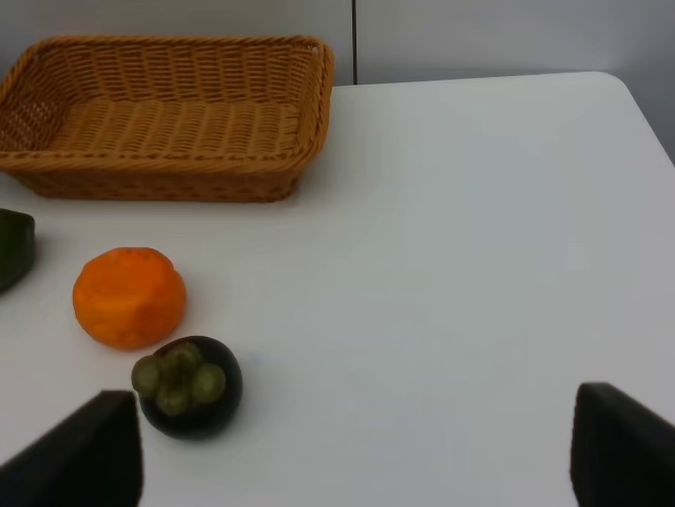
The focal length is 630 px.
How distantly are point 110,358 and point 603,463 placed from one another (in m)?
0.396

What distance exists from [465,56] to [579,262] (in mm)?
297

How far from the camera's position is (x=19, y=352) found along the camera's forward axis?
0.459m

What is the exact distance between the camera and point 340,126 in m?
0.627

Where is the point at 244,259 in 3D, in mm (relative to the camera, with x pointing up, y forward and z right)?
(-1, 510, -73)

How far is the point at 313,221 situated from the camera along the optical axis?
1.759 feet

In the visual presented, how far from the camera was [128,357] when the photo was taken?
0.449m

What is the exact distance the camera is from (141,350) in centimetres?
45.2

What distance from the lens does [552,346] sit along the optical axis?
0.438 metres

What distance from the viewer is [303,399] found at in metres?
0.420

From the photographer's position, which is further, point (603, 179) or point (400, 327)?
point (603, 179)

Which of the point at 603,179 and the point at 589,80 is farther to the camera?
the point at 589,80

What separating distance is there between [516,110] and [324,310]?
30.6 centimetres

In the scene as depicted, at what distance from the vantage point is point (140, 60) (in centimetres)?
64.0

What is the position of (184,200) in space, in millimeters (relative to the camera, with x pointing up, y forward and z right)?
(50, 557, -132)

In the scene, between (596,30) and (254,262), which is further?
(596,30)

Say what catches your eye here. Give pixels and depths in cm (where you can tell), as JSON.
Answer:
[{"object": "light tan basket", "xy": [159, 117], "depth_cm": 65.0}, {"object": "dark mangosteen", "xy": [191, 386], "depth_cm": 37.5}, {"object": "green avocado-like fruit", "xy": [13, 248]}]

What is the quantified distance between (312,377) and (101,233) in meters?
0.233
